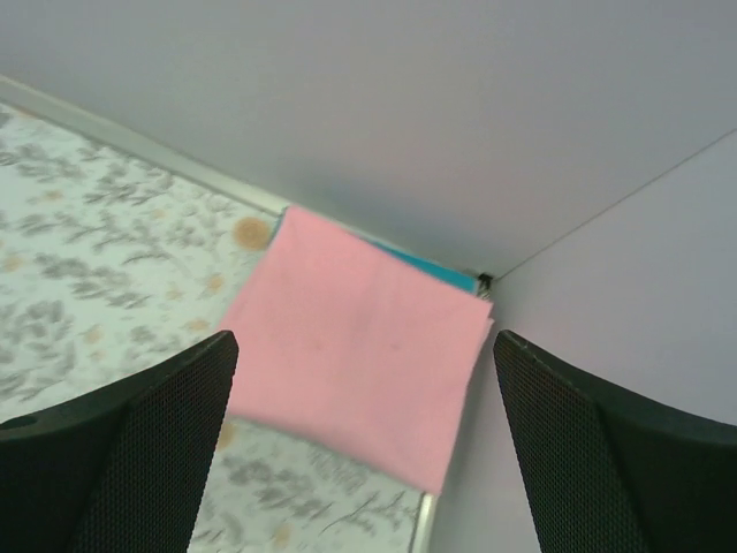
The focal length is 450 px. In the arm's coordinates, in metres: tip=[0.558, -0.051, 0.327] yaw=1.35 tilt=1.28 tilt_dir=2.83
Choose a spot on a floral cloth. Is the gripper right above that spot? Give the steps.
Floral cloth: at (127, 259)
Going straight down, the gripper lands at: (276, 421)
Offset right in the image ≈ -0.153 m
Offset up in the image ≈ 0.147 m
Image right, in the arm's axes = (cos(yaw), sin(yaw)) = (cos(1.35), sin(1.35)) = (0.219, 0.976)
Image up, in the arm's axes = (-sin(yaw), cos(yaw)) = (-0.976, 0.219)
Move = offset right · image right + offset up · image up = -0.153 · (0.219, 0.976) + 0.147 · (-0.976, 0.219) = (-0.177, -0.117) m
Target = tip + move = (0.558, -0.051) + (-0.177, -0.117) = (0.381, -0.168) m
Length of the move = √((-0.177)² + (-0.117)²) = 0.212 m
Lined up (within 0.02 m)? 0.212 ≥ 0.02, so no
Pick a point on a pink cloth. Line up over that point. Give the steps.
Pink cloth: at (359, 346)
Going straight down, the gripper lands at: (276, 421)
Offset right in the image ≈ 0.075 m
Offset up in the image ≈ 0.073 m
Image right, in the arm's axes = (cos(yaw), sin(yaw)) = (cos(1.35), sin(1.35)) = (0.219, 0.976)
Image up, in the arm's axes = (-sin(yaw), cos(yaw)) = (-0.976, 0.219)
Move = offset right · image right + offset up · image up = 0.075 · (0.219, 0.976) + 0.073 · (-0.976, 0.219) = (-0.055, 0.089) m
Target = tip + move = (0.558, -0.051) + (-0.055, 0.089) = (0.503, 0.038) m
Length of the move = √((-0.055)² + 0.089²) = 0.105 m
Lined up already (within 0.02 m)? 0.105 ≥ 0.02, so no
